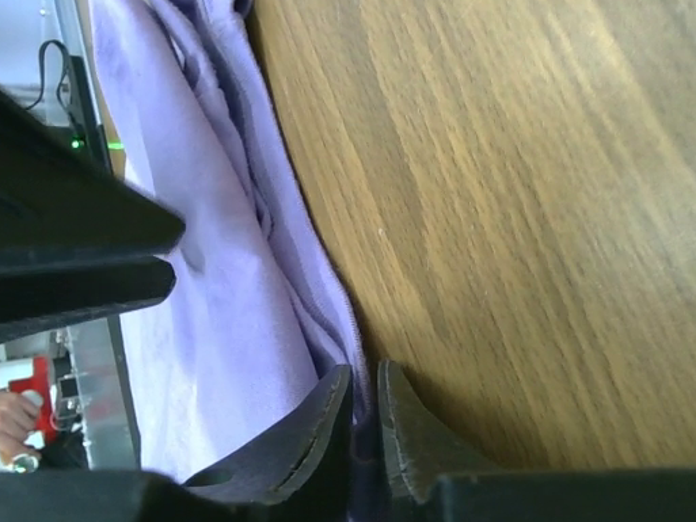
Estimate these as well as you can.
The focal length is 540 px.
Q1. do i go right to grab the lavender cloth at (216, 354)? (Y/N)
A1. N

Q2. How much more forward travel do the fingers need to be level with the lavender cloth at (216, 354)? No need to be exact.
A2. Approximately 2 cm

